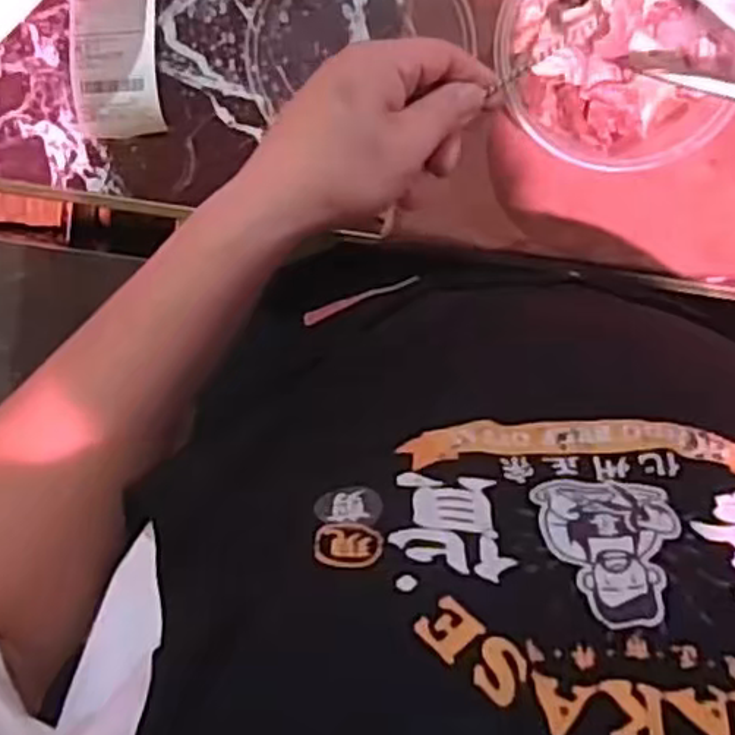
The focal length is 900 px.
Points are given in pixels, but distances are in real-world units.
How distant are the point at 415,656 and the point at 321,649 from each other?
0.024m

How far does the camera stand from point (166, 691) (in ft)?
0.755

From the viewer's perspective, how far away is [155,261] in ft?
1.300

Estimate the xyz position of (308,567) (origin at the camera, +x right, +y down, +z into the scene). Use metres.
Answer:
(-0.018, 0.054, 0.262)

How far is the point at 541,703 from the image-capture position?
0.241m

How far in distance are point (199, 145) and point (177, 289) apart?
19.9 centimetres

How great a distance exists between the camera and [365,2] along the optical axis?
527 millimetres

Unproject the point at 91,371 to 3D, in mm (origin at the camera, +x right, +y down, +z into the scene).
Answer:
(-122, 0, 389)

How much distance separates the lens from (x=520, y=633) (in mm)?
253

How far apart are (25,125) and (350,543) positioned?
1.346 ft

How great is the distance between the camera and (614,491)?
0.295 meters

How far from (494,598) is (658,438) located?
89mm

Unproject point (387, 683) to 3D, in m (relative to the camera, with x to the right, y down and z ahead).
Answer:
(0.004, 0.075, 0.234)

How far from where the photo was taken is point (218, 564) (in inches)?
10.62

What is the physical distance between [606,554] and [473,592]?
0.149 ft

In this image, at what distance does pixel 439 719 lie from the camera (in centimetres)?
22.9

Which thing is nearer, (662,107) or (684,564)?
(684,564)

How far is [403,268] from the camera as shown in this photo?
0.641m

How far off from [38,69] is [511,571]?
0.443 m
